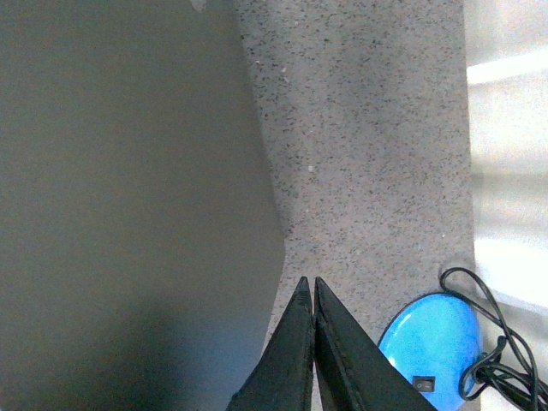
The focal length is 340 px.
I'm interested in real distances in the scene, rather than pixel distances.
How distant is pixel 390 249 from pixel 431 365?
11.2 cm

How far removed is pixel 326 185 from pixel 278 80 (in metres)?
0.086

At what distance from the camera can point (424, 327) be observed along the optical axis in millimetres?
313

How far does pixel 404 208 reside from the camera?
0.991 ft

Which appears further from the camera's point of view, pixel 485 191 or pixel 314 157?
pixel 485 191

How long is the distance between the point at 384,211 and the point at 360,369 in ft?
0.795

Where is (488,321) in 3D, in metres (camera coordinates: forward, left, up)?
(0.337, -0.214, -0.112)

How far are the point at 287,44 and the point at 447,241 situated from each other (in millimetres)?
234

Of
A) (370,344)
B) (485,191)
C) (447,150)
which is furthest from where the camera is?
(485,191)

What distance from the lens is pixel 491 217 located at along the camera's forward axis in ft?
1.143

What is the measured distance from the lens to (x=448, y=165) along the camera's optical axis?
0.315m

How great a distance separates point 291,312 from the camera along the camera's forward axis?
0.083 meters

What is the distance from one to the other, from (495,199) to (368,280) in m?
0.167

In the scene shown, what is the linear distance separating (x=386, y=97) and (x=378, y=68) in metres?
0.024

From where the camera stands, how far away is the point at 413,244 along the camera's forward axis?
0.313 metres

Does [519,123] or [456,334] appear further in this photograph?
[456,334]

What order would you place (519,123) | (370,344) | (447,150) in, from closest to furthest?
(370,344) → (519,123) → (447,150)

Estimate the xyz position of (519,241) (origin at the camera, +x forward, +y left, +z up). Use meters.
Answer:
(0.320, -0.232, -0.030)

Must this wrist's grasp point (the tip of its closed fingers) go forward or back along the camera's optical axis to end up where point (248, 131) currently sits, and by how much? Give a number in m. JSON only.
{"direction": "forward", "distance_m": 0.130}

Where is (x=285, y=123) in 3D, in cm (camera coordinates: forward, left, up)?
(24.9, -0.8, 6.3)

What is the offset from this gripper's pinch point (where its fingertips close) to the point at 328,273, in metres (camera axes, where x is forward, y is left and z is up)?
(0.181, -0.037, -0.030)

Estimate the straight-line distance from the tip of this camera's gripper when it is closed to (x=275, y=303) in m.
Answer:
0.173

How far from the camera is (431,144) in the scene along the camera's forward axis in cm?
30.4

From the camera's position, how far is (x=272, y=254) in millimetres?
251

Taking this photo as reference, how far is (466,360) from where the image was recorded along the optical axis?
12.45 inches

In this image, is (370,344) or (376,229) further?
(376,229)

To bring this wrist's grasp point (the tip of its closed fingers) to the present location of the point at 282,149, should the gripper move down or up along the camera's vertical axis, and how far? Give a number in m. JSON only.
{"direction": "up", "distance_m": 0.067}
